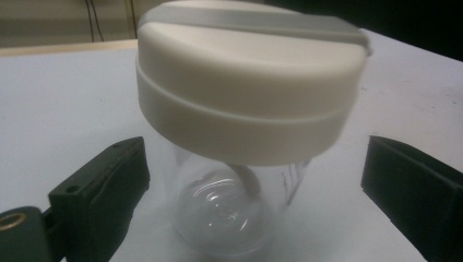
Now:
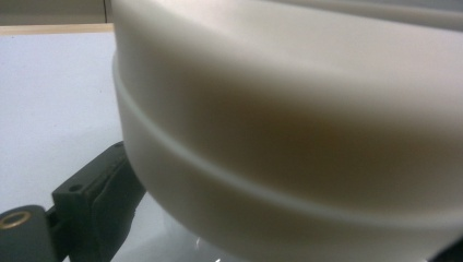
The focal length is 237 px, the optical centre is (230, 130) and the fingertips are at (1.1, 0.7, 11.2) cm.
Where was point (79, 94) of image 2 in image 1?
[82, 103]
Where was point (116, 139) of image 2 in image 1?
[115, 139]
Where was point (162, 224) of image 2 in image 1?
[164, 197]
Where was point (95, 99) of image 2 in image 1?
[96, 107]
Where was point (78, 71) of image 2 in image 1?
[79, 84]
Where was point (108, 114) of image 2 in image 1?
[108, 119]
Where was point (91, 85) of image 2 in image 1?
[91, 96]
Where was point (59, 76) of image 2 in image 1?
[63, 89]
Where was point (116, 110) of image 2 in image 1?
[115, 116]
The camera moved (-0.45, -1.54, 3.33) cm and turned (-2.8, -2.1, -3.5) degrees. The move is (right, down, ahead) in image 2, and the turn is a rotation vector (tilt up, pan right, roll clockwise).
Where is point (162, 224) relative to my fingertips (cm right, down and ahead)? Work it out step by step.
Same point in image 1: (164, 197)
Lens distortion: small
Without the rotation = (164, 197) rotated by (2.8, 2.1, 3.5) degrees = (170, 180)
Shift in y = 180 - 224 = -44 px
Pixels from centre = 180 - 130 = 50 px
Depth = (focal length × move down - pixels from centre × move ahead) / shift = (237 × (-1.54) - 50 × 3.33) / (-44) = (-364.98 - 166.5) / (-44) = -531.48 / (-44) = 12.1 cm
Right of the camera = (x - centre x) × depth / focal length = (162 - 230) × 12.1 / 237 = -3.5 cm
Down from the camera = (y - centre y) × depth / focal length = (224 - 130) × 12.1 / 237 = 4.8 cm
Offset = (right, down, depth) - fingertips = (-3.5, 4.8, 12.1) - (1.1, 0.7, 11.2) = (-4.6, 4.1, 0.9) cm
Between the fingers? no
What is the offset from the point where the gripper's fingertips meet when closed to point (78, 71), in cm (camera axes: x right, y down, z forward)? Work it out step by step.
Same point in image 1: (79, 84)
Lens distortion: small
Without the rotation = (79, 84) rotated by (2.8, 2.1, 3.5) degrees = (93, 64)
Shift in x = 93 - 78 = 15 px
Pixels from centre = 93 - 230 = -137 px
Depth = (focal length × move right - pixels from centre × move ahead) / shift = (237 × (-0.45) - (-137) × 3.33) / 15 = (-106.65 - (-456.21)) / 15 = 349.56 / 15 = 23.3 cm
Right of the camera ≈ -15.1 cm
Down from the camera ≈ -5.9 cm
Offset = (right, down, depth) - fingertips = (-15.1, -5.9, 23.3) - (1.1, 0.7, 11.2) = (-16.2, -6.6, 12.1) cm
Between the fingers? no
